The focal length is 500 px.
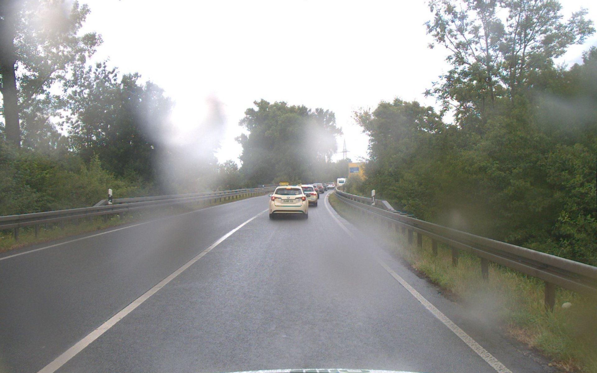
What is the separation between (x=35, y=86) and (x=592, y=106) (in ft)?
86.0

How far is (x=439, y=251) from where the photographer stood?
443 inches

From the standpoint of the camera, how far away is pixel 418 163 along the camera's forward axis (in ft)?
68.7

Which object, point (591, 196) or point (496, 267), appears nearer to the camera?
point (591, 196)

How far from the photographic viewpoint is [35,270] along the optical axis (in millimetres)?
8941

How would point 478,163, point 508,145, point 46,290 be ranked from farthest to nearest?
1. point 508,145
2. point 478,163
3. point 46,290

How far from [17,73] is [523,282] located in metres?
28.4

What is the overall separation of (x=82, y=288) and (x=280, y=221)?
539 inches

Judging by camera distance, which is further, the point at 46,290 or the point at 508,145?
the point at 508,145

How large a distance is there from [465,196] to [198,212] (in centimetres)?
1842

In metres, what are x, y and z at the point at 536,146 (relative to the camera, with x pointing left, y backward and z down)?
(-4.82, -10.40, -0.73)

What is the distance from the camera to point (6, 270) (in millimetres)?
8981

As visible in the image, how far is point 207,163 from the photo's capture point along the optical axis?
42.7 meters

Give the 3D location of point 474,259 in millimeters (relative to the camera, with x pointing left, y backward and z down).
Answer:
(-3565, -10428, 1506)

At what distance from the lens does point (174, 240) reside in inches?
544

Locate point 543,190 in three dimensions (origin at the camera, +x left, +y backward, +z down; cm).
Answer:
(-464, -969, 12)

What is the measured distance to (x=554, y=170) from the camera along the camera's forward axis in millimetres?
9361

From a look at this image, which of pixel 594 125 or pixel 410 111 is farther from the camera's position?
pixel 410 111

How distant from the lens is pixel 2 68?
28970 millimetres

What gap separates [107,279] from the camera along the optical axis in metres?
8.09

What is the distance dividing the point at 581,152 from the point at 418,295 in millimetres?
3900

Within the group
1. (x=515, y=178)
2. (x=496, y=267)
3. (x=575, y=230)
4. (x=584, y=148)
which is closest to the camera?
(x=575, y=230)

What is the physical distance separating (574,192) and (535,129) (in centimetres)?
255
